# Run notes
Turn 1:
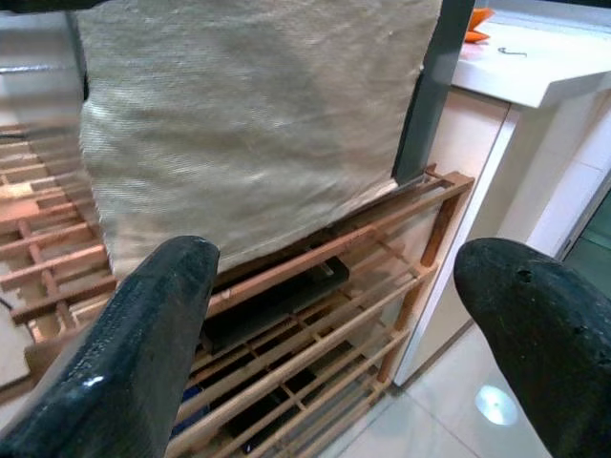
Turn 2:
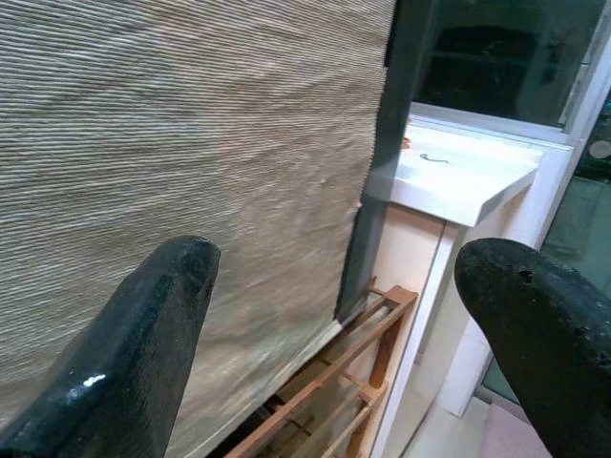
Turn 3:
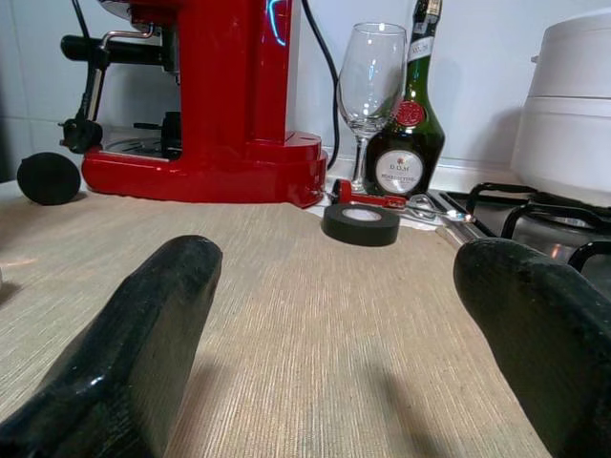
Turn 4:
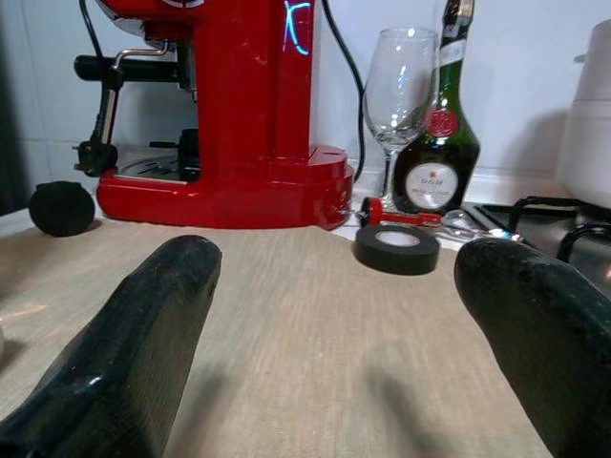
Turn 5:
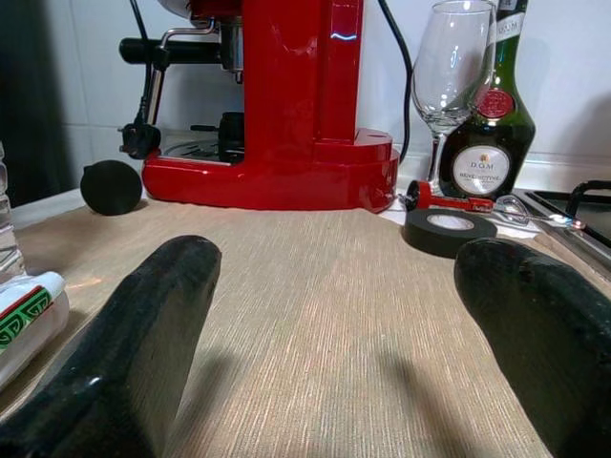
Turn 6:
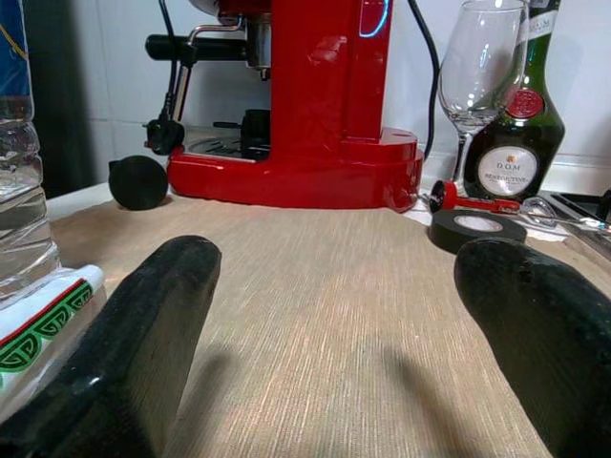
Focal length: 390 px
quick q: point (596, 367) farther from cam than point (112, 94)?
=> No.
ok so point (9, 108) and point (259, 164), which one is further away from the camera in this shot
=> Point (259, 164).
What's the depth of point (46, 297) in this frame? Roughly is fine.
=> 0.14 m.
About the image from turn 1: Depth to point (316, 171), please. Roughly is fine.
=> 0.34 m.
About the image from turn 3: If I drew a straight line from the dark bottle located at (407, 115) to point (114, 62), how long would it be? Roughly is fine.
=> 0.36 m.
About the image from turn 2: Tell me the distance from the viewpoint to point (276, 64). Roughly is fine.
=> 0.20 m.
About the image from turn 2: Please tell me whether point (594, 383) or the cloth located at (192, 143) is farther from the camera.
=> The cloth located at (192, 143).
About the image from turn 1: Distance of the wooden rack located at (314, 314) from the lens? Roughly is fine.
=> 0.59 m.
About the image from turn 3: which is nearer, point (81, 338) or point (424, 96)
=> Point (81, 338).
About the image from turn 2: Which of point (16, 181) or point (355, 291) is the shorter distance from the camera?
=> Point (16, 181).
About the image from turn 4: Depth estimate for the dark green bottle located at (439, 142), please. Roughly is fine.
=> 0.41 m.
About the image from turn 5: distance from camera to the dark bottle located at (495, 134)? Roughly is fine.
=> 0.39 m.
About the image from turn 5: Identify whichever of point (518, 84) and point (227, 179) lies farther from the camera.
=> Point (518, 84).
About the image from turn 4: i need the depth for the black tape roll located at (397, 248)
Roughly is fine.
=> 0.29 m.
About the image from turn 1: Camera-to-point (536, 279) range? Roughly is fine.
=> 0.07 m.
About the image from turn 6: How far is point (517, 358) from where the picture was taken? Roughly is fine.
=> 0.08 m.
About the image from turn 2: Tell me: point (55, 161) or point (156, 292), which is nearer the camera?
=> Point (156, 292).
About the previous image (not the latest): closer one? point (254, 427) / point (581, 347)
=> Point (581, 347).
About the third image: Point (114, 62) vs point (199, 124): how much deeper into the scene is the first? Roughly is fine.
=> 0.09 m.
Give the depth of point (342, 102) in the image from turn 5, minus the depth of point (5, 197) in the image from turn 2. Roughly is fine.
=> 0.22 m.
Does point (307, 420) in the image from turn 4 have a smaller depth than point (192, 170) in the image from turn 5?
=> Yes.
